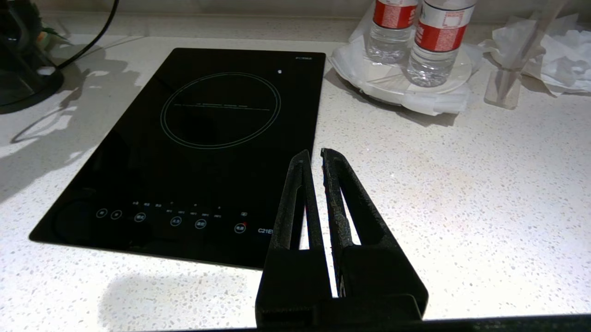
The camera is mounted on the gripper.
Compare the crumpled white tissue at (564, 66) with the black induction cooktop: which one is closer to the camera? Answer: black induction cooktop
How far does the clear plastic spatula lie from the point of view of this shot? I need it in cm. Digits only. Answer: 47.1
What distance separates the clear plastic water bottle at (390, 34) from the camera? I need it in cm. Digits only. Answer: 45.2
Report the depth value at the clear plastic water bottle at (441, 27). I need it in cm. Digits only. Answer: 37.5
